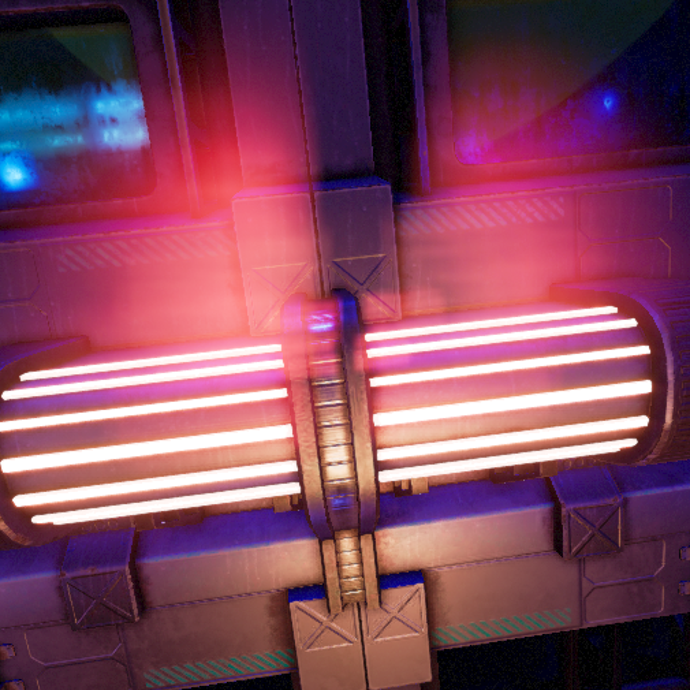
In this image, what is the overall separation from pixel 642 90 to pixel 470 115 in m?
1.29

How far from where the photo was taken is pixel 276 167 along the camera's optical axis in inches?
111

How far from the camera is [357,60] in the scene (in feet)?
8.98

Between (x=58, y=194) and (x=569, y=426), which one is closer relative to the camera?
(x=569, y=426)

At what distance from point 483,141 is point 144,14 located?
2.38 metres

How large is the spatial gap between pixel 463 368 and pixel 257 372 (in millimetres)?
866

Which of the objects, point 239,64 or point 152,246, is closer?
point 152,246

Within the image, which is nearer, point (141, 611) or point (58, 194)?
point (141, 611)

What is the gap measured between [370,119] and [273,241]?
114 cm

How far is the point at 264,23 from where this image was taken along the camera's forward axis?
8.76 ft

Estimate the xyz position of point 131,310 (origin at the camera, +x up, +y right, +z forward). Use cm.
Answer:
(20, -122, 252)

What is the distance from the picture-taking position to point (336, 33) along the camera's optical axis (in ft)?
8.86

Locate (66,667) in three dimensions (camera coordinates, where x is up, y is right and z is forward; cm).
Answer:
(-211, -183, 291)

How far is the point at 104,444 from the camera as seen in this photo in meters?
1.79

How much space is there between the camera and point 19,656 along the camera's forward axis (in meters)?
2.87

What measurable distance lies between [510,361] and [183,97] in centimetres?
228

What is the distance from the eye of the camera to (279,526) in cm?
288

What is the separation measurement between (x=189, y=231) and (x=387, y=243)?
1.12 meters

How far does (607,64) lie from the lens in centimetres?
311

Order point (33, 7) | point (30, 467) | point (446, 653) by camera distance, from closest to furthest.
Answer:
point (30, 467) → point (33, 7) → point (446, 653)

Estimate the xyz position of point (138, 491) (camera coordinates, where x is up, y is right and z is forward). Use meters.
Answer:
(-0.62, -0.87, 1.86)

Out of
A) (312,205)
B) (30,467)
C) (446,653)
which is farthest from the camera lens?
(446,653)

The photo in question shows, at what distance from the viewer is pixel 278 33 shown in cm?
268
